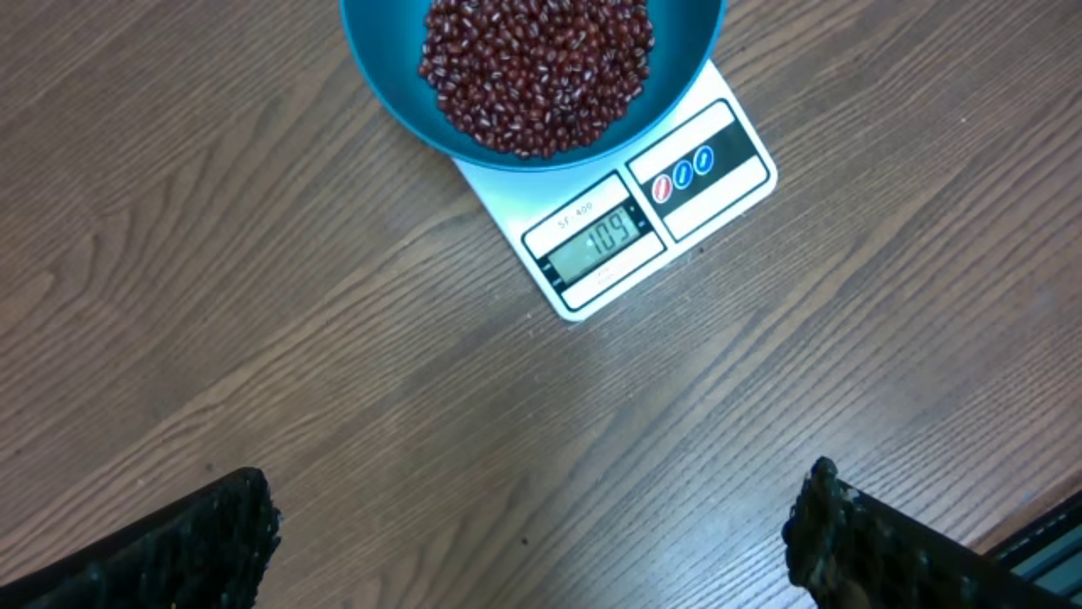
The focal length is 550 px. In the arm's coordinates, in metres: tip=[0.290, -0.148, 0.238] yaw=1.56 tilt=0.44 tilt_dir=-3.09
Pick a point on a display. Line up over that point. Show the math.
Display: at (611, 234)
Where the gripper would land: (552, 355)
Offset right in the image ≈ 0.033 m
Offset up in the image ≈ 0.072 m
Image right, in the arm's axes = (cos(yaw), sin(yaw)) = (cos(1.56), sin(1.56)) = (0.011, 1.000)
Image up, in the arm's axes = (-sin(yaw), cos(yaw)) = (-1.000, 0.011)
Move = offset right * image right + offset up * image up = 0.033 * (0.011, 1.000) + 0.072 * (-1.000, 0.011) = (-0.072, 0.034) m
Goal = tip + move = (0.290, -0.148) + (-0.072, 0.034) = (0.218, -0.114) m
Distance to move = sqrt((-0.072)^2 + 0.034^2) = 0.080 m
Lined up already (within 0.02 m)? 0.080 >= 0.02, so no
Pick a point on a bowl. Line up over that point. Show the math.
Bowl: at (384, 24)
Where the gripper would land: (552, 355)
Offset right in the image ≈ -0.082 m
Offset up in the image ≈ 0.166 m
Image right, in the arm's axes = (cos(yaw), sin(yaw)) = (cos(1.56), sin(1.56)) = (0.011, 1.000)
Image up, in the arm's axes = (-sin(yaw), cos(yaw)) = (-1.000, 0.011)
Move = offset right * image right + offset up * image up = -0.082 * (0.011, 1.000) + 0.166 * (-1.000, 0.011) = (-0.167, -0.080) m
Goal = tip + move = (0.290, -0.148) + (-0.167, -0.080) = (0.123, -0.228) m
Distance to move = sqrt((-0.167)^2 + (-0.080)^2) = 0.185 m
Lined up already (within 0.02 m)? 0.185 >= 0.02, so no
